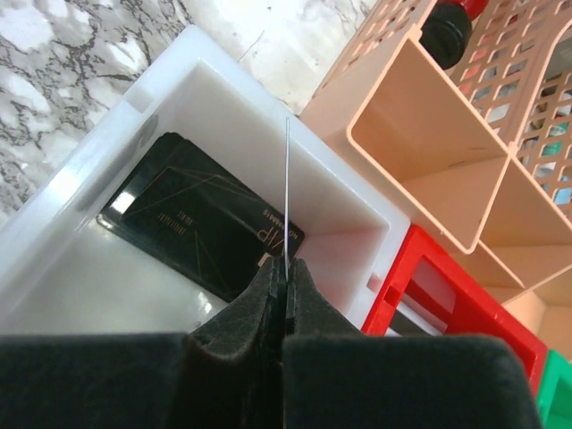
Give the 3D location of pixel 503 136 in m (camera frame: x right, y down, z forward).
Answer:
(0.117, -0.042, 0.203)

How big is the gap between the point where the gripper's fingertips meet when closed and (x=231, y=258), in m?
0.063

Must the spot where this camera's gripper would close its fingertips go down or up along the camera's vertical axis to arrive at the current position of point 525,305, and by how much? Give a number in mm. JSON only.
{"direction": "down", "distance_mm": 48}

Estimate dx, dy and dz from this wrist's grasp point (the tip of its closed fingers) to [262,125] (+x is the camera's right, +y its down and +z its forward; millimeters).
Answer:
(-10, -54, 1)

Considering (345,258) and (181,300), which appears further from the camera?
(181,300)

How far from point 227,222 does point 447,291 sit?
11.8 cm

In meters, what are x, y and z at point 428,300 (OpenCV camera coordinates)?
(0.082, 0.050, 0.219)

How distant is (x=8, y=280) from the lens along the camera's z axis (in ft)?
0.352

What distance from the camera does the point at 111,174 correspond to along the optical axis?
135mm

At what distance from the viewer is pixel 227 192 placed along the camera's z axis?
205mm

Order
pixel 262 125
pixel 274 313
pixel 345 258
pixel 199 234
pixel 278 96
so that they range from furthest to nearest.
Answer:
1. pixel 278 96
2. pixel 199 234
3. pixel 345 258
4. pixel 262 125
5. pixel 274 313

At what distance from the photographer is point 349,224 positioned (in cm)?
18.3

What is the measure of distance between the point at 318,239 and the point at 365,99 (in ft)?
0.278

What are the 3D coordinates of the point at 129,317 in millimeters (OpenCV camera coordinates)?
(-75, 49, 188)

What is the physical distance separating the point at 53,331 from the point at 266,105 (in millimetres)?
136

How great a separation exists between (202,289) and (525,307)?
23.8 centimetres

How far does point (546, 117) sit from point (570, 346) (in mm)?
179

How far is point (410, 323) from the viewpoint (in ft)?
0.793

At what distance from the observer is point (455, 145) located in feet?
0.672

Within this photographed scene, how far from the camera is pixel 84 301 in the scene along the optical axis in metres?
0.180

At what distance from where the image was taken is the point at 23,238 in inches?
4.30

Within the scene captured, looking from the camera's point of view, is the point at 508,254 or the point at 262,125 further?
the point at 508,254

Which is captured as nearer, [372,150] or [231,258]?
[231,258]

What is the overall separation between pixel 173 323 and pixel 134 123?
0.111 metres

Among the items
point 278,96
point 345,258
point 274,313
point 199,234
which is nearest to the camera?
point 274,313

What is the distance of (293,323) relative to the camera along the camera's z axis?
83mm

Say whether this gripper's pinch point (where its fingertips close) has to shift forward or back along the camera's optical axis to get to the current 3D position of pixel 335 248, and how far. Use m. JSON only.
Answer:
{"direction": "forward", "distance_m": 0.042}
